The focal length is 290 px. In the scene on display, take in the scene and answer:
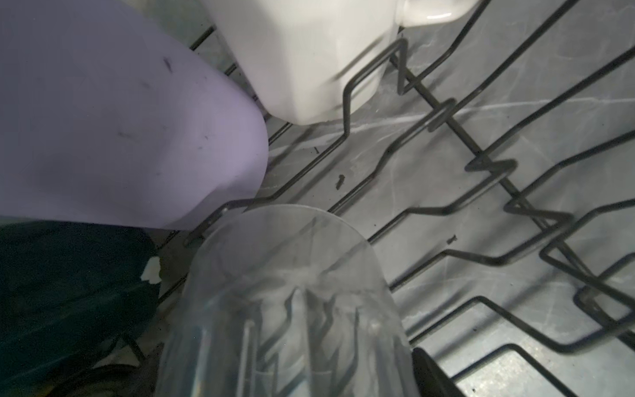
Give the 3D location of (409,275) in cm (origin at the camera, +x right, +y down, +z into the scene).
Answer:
(5.3, 4.3, 17.7)

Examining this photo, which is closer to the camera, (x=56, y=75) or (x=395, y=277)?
(x=56, y=75)

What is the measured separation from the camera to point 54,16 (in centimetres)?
5.6

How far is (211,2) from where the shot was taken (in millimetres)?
82

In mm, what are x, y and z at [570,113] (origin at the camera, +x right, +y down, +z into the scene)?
(136, -43, 171)

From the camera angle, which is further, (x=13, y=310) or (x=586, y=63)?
(x=586, y=63)

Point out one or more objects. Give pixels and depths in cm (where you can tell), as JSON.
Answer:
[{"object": "lilac tumbler", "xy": [50, 95], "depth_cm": 5.6}, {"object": "clear glass", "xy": [287, 319]}, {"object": "cream mug", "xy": [297, 20], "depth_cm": 8.1}]

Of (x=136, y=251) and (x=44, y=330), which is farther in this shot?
(x=136, y=251)

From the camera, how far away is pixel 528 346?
0.561ft

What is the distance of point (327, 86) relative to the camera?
115mm

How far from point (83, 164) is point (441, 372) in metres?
0.107

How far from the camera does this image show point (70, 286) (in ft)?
0.379

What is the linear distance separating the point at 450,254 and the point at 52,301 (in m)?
0.196

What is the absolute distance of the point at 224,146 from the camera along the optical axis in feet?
0.386

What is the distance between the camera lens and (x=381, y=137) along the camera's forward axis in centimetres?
17.9

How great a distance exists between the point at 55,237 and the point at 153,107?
3.48 inches

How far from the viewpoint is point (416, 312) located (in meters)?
0.177
